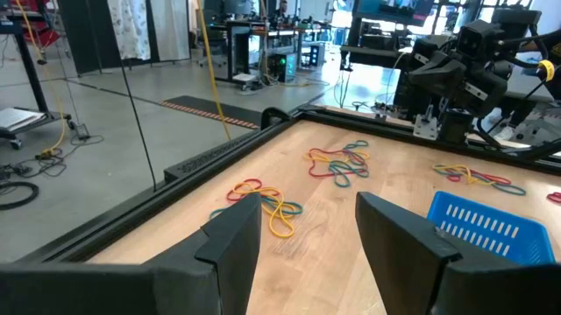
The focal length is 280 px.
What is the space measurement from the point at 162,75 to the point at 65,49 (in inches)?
54.13

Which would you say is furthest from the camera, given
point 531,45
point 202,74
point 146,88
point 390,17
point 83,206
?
point 202,74

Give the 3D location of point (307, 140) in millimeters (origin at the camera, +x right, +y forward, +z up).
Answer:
(55, 641, 45)

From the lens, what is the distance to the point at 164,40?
5484 mm

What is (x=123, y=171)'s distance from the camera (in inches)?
83.41

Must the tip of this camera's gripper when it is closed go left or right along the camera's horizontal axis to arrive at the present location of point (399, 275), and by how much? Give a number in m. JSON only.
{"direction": "right", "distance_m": 0.021}

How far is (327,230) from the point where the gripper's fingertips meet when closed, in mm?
278

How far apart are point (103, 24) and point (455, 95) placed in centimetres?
553.7

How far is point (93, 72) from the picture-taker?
454.3cm

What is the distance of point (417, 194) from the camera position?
0.467m

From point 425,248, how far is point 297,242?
29.5 centimetres

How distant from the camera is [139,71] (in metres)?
5.140

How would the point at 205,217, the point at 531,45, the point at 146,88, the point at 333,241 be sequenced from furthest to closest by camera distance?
the point at 146,88
the point at 531,45
the point at 205,217
the point at 333,241

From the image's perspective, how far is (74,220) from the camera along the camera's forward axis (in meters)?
1.606

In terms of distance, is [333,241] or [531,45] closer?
[333,241]

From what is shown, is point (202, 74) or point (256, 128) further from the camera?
point (202, 74)

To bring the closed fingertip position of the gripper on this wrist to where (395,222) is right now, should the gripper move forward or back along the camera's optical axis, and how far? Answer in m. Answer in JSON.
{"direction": "back", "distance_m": 0.031}

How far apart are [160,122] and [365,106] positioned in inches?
92.99

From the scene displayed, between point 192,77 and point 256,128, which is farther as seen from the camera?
point 192,77

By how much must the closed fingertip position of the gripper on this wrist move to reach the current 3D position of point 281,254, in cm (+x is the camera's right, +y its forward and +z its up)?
(-1.1, 22.0, -9.0)

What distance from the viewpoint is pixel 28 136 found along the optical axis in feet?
8.441

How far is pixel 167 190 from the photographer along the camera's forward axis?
40.4 centimetres

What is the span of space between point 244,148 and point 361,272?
0.326 meters

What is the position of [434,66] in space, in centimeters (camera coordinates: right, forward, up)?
(25.9, 48.1, 16.1)

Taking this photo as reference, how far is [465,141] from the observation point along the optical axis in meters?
0.629

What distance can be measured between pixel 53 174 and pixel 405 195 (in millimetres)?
2424

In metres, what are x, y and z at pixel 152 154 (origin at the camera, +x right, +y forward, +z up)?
(-1.098, 2.394, 0.050)
